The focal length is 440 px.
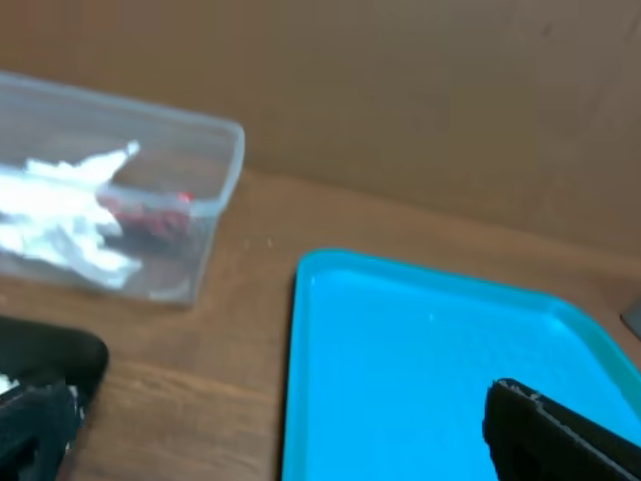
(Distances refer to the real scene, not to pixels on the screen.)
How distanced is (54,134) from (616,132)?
666 millimetres

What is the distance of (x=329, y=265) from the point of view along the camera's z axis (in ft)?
1.40

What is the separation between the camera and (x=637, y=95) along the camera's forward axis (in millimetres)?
562

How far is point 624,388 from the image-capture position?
0.39 m

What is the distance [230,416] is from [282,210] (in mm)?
287

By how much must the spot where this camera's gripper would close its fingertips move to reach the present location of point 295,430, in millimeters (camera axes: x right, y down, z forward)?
(-6, 81, 167)

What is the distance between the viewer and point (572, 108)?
0.57 m

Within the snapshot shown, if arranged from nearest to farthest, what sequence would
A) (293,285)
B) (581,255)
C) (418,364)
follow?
(418,364)
(293,285)
(581,255)

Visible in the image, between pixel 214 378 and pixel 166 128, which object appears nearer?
pixel 214 378

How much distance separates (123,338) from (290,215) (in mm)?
258

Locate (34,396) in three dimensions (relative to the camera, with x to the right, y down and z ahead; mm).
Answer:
(-54, 29, 76)

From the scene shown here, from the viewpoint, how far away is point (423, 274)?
44.5cm

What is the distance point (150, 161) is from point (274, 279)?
17.7cm

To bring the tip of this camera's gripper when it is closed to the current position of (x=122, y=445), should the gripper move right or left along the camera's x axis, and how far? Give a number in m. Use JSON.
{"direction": "left", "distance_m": 0.102}

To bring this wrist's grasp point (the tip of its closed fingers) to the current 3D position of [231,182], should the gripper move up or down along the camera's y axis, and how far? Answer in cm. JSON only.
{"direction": "up", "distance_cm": 7.6}

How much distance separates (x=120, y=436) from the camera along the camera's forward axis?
0.24 metres

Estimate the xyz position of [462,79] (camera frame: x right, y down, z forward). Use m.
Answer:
(0.173, -0.197, 0.547)

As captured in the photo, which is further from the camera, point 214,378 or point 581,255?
point 581,255

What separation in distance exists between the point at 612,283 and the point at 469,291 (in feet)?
0.80

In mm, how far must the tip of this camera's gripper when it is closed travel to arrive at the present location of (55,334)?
199

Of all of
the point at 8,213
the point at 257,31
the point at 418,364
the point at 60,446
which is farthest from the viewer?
the point at 257,31

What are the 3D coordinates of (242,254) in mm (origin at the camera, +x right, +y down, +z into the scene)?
(-77, 14, 418)

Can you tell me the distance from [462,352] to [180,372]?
0.764 feet

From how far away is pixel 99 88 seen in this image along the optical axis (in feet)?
1.80

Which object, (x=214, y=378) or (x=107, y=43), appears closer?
(x=214, y=378)

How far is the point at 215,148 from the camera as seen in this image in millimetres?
421

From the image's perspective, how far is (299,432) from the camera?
264mm
